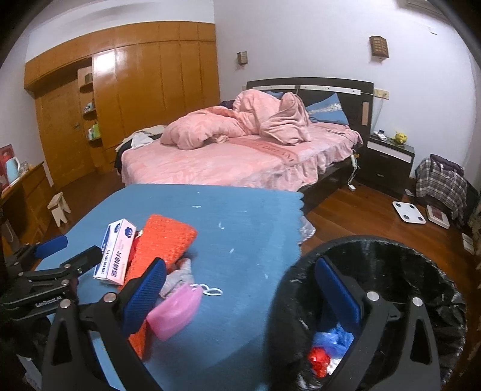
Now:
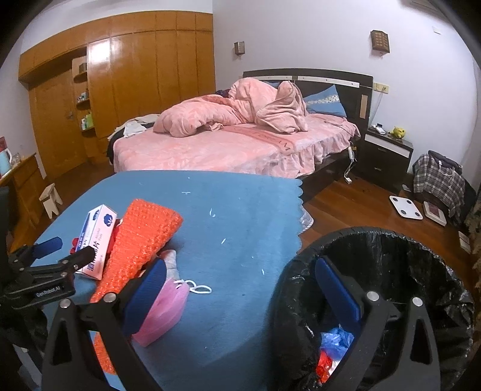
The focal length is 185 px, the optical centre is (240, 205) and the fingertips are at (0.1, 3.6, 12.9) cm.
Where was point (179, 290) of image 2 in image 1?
[194, 293]
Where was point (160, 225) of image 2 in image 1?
[178, 237]
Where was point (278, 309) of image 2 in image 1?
[277, 307]
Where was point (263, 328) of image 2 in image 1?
[265, 324]
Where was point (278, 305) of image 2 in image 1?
[277, 303]
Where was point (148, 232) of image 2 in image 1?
[167, 244]
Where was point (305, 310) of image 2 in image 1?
[301, 308]
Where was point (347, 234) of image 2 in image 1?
[342, 243]
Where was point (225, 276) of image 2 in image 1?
[233, 280]
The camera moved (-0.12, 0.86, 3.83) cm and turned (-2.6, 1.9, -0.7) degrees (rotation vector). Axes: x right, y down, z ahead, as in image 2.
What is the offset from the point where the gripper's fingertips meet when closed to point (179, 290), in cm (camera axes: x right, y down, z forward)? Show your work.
Match in image 1: (194, 293)
Lens distortion: too large to triangulate
Depth ≈ 17.5 cm
Right of the camera ≈ -6.5 cm
Down from the camera ≈ 9.1 cm
From the fingertips = (right, down, depth) - fingertips = (-6.5, 9.1, 17.5) - (0.1, 3.6, 12.9) = (-6.6, 5.5, 4.6) cm
Would the fingertips close on that exact spot? no
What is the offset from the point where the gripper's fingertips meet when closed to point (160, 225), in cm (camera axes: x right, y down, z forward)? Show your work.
Match in image 1: (178, 237)
Lens distortion: too large to triangulate
Depth ≈ 19.8 cm
Right of the camera ≈ -9.2 cm
Down from the camera ≈ 2.2 cm
From the fingertips = (right, down, depth) - fingertips = (-9.2, 2.2, 19.8) - (0.1, 3.6, 12.9) = (-9.3, -1.4, 6.9) cm
Would the fingertips close on that exact spot? no
